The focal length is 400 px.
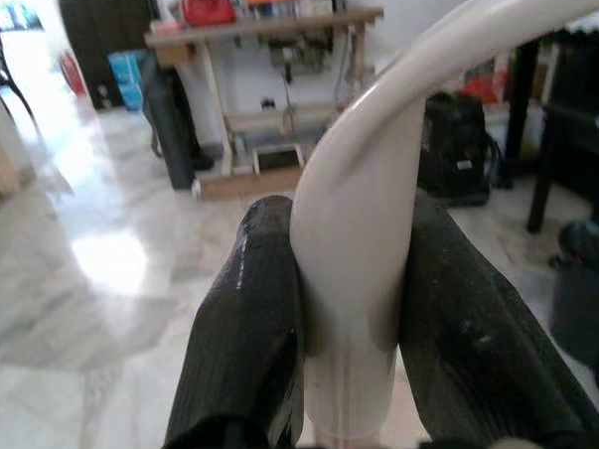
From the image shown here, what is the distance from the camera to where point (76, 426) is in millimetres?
937

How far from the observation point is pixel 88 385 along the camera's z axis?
102.9 cm

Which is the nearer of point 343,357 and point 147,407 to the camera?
point 343,357

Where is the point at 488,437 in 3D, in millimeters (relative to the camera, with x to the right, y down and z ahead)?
(35, 40, 76)

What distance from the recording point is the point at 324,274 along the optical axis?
0.07 meters

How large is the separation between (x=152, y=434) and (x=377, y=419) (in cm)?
97.2

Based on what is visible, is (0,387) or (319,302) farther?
(0,387)

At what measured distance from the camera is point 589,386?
0.92 metres

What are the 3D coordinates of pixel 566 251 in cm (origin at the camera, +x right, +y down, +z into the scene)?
(62.6, 6.4, 93.6)

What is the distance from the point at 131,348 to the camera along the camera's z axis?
112.7 centimetres

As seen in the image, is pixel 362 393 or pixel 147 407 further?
pixel 147 407

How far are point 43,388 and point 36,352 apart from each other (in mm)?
156

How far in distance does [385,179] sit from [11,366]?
1.38 metres

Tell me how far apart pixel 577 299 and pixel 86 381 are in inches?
47.98

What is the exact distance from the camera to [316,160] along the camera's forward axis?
0.06m

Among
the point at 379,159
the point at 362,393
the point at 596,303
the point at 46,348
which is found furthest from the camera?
the point at 46,348

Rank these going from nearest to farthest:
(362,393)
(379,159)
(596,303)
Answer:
(379,159)
(362,393)
(596,303)

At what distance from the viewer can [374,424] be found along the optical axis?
10.2 centimetres

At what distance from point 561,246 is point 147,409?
3.483 ft

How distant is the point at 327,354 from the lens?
0.08 m

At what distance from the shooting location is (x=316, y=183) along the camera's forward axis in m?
0.06

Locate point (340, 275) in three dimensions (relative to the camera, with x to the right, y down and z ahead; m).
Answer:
(0.007, 0.008, 0.067)

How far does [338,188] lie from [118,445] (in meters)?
1.05
